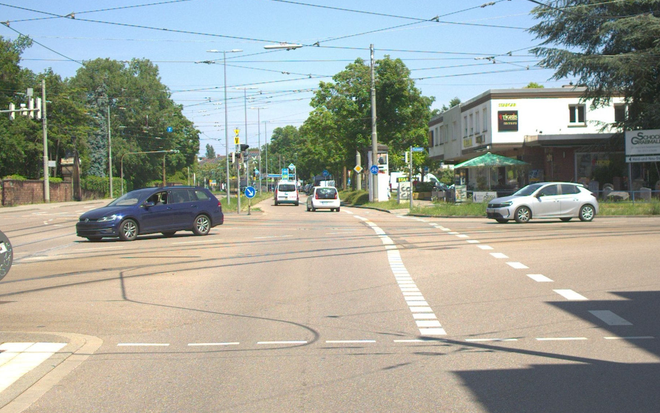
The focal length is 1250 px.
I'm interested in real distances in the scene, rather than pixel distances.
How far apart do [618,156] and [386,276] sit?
195 ft

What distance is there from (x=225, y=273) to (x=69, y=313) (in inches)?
245

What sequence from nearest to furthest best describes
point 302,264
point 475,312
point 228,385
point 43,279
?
point 228,385
point 475,312
point 43,279
point 302,264

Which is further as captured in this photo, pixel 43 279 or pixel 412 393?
pixel 43 279

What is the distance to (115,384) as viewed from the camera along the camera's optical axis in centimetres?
969

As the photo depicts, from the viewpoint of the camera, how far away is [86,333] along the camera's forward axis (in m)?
12.9

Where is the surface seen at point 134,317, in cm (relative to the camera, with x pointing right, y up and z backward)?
(-225, -127, -1437)

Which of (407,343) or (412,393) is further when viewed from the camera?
(407,343)

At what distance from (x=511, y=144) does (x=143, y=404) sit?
69076 mm

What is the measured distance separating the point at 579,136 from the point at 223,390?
213ft

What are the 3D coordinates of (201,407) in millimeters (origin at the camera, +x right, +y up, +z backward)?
(-895, -1395, -8699)

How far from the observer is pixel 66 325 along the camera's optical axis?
45.2ft

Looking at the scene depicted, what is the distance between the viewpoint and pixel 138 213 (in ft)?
114

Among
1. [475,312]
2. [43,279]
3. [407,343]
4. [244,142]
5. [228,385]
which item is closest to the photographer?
[228,385]

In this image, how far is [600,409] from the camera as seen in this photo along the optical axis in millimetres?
8502

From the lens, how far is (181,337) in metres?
12.5

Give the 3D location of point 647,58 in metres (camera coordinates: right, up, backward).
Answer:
(15.02, 6.92, -59.00)

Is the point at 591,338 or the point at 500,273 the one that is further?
the point at 500,273

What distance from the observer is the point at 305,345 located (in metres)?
11.8

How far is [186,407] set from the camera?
868 centimetres

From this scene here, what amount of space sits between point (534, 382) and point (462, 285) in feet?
28.4

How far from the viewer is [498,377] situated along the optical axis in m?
9.87

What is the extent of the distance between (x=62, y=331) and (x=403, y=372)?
4.40 meters
